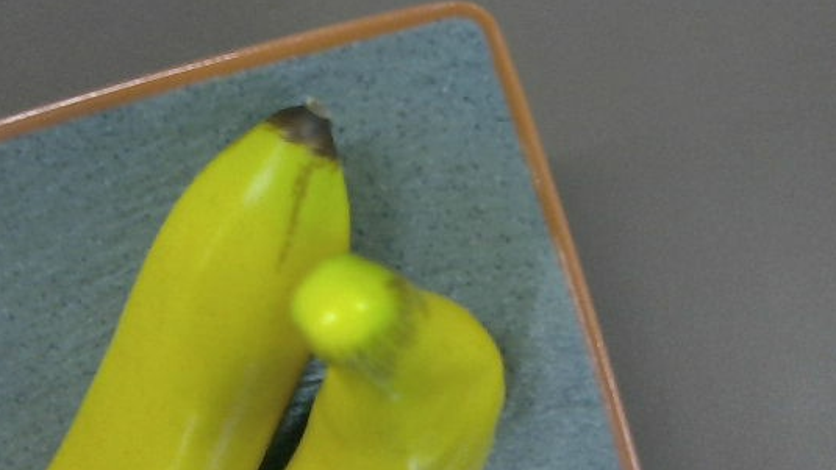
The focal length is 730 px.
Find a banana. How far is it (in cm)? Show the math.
Position in the image: (158, 455)
Edges: (125, 303), (293, 386)
Apparent span = √((293 − 125)² + (386 − 303)²) = 187 px
Actual span ≈ 3.8 cm
Depth = focal length × actual span ÷ apparent span = 730 × 3.8 ÷ 187 = 14.8 cm
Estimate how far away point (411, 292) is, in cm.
12.7
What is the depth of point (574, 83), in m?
0.22
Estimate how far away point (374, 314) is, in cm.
12.0
